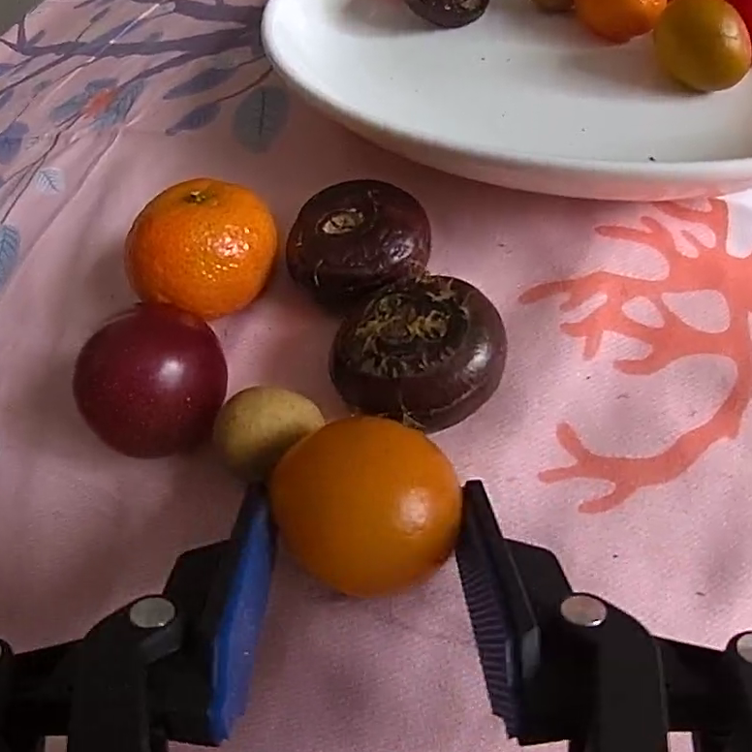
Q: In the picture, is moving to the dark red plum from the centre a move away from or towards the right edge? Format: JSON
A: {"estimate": "away from"}
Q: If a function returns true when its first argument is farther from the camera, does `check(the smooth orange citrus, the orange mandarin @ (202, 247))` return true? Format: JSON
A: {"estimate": "no"}
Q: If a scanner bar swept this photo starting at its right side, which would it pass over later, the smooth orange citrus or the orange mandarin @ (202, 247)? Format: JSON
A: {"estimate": "the orange mandarin"}
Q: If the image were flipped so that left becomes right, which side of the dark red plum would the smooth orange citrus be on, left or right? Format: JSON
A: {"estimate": "left"}
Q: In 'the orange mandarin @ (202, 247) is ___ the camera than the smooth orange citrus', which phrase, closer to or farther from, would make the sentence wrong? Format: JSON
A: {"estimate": "closer to"}
